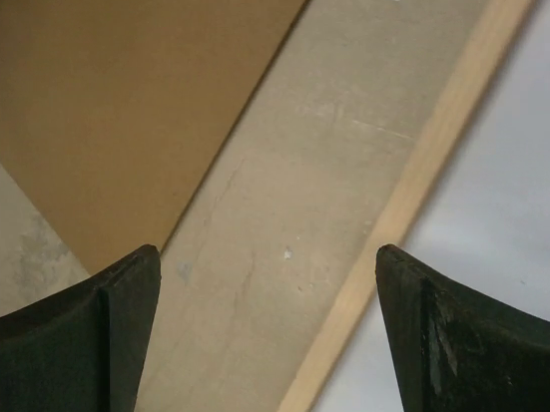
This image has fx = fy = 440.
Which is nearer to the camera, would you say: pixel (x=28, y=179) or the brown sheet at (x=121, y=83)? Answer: the brown sheet at (x=121, y=83)
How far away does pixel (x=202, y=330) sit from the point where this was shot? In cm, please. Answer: about 30.2 centimetres
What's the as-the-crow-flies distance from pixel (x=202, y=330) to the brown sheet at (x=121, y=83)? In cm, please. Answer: about 18.4 centimetres
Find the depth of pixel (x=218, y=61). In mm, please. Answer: about 266 millimetres
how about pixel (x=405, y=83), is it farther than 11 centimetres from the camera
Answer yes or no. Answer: yes
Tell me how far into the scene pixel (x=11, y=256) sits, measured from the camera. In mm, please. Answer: about 413 millimetres
